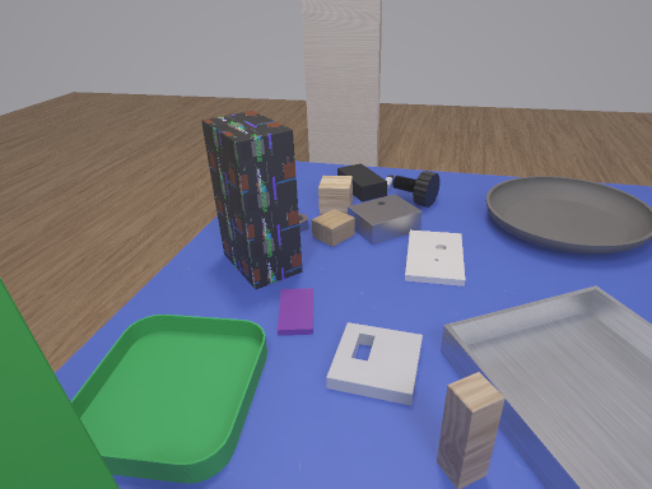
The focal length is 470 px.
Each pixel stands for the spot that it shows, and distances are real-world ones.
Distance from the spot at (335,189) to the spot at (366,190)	6.7 cm
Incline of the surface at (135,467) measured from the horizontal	90°
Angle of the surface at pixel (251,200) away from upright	0°
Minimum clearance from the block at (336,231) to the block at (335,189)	3.1 cm
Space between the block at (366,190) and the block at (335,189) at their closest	1.3 cm
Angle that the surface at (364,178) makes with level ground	1°
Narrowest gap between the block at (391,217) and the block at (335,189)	2.1 cm
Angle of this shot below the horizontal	31°
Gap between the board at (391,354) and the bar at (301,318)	3.0 cm
